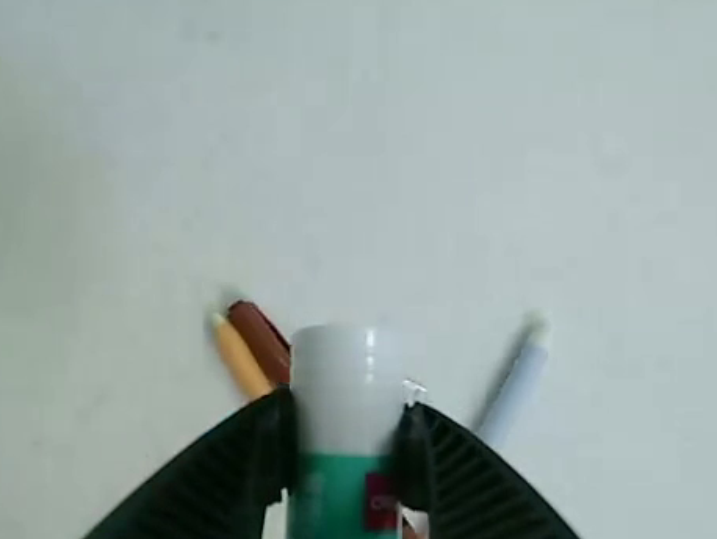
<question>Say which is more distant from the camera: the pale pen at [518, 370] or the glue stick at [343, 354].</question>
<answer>the pale pen</answer>
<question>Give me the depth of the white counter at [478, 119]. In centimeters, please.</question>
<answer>35.0 cm</answer>
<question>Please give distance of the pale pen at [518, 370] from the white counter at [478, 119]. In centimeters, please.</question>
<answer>12.4 cm</answer>
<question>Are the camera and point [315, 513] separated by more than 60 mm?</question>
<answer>yes</answer>
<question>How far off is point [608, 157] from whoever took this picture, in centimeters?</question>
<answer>36.4 cm</answer>
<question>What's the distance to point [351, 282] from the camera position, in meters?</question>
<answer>0.324 m</answer>
